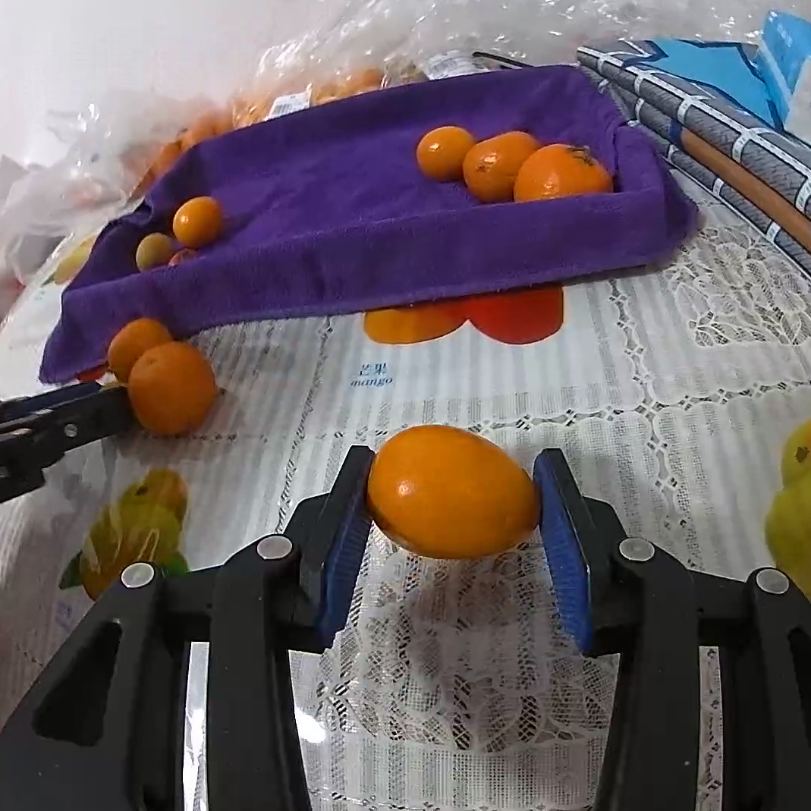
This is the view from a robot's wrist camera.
1. need width of the oval orange fruit at pixel (444, 490)
1: 3.9 cm 2: 7.1 cm
1: 3.9 cm
2. Is the towel at pixel (305, 220) nearer the camera than the oval orange fruit at pixel (444, 490), or is it the reverse?
1: the oval orange fruit 2: the towel
1: the oval orange fruit
3. Please estimate how far the towel at pixel (305, 220) lies from the oval orange fruit at pixel (444, 490).
1: 44.1 cm 2: 93.6 cm 3: 20.8 cm
3: 20.8 cm
